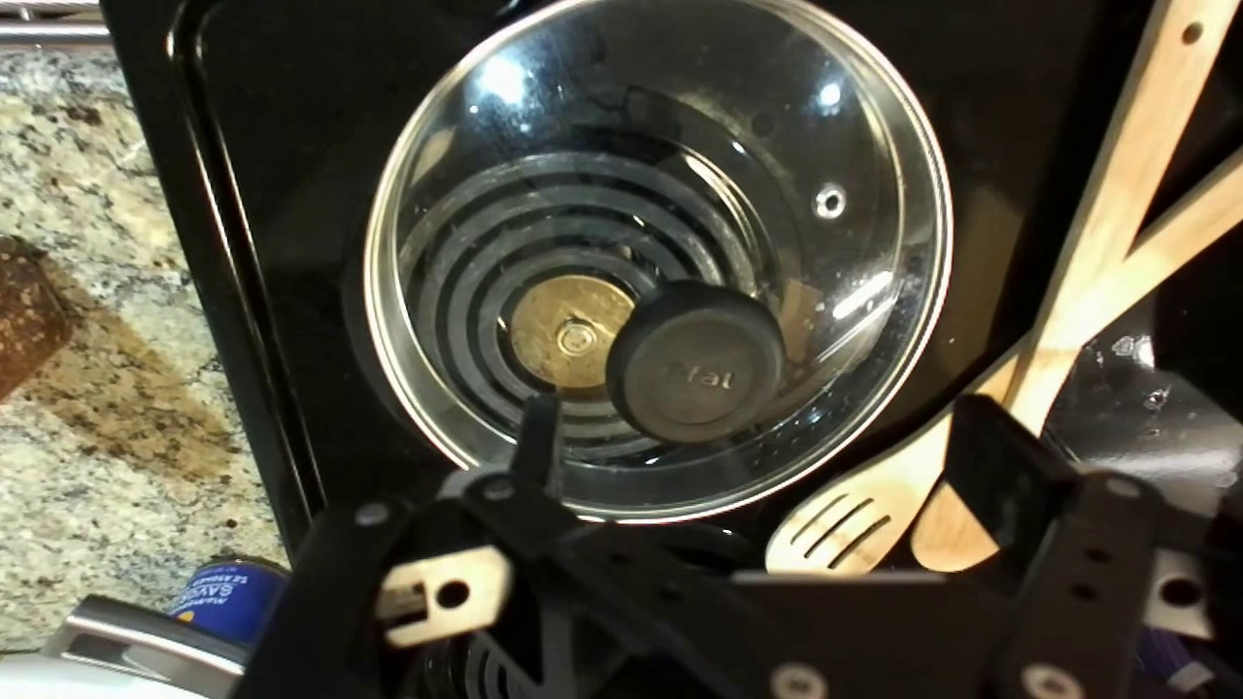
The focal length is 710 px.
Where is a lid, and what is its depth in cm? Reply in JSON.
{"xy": [654, 144], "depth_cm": 24.9}
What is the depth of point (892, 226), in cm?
26.9
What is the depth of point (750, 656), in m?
0.07
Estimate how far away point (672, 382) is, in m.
0.21
